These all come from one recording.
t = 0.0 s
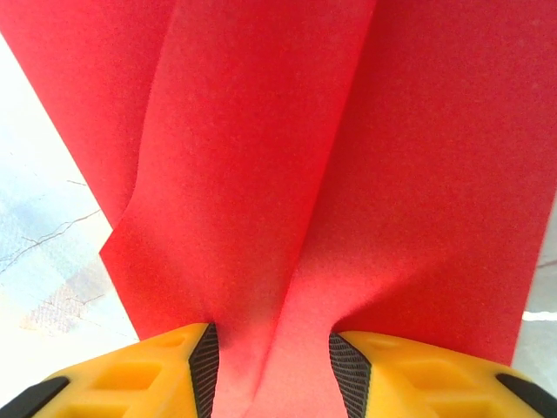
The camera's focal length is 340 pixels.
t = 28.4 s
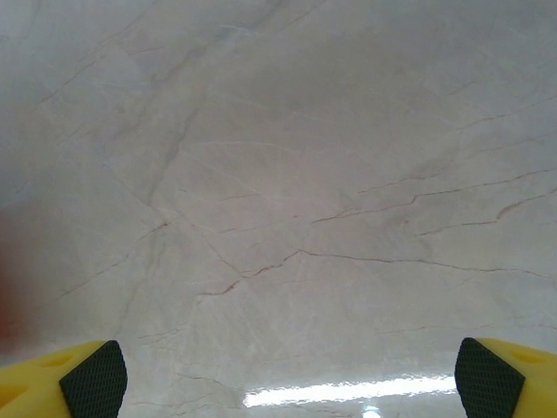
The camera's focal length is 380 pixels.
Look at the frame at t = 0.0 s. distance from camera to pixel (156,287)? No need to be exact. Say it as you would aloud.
nine centimetres
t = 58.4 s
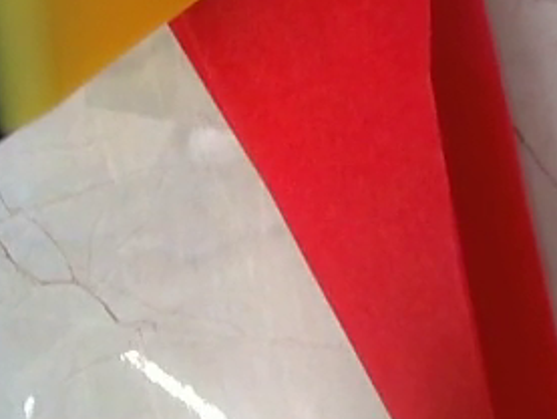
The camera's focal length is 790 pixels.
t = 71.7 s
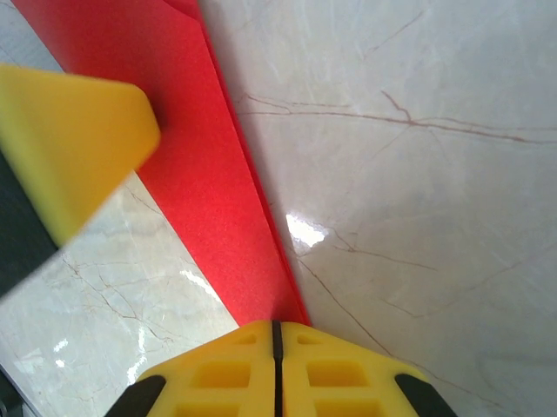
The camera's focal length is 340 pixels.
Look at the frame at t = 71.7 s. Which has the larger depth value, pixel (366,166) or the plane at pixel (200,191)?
the plane at pixel (200,191)
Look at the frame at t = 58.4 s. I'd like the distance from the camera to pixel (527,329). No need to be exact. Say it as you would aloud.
eight centimetres
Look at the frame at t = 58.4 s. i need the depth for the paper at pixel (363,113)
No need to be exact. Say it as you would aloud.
nine centimetres
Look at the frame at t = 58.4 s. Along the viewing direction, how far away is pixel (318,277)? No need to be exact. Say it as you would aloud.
eleven centimetres
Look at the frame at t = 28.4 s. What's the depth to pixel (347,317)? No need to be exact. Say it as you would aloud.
eighteen centimetres
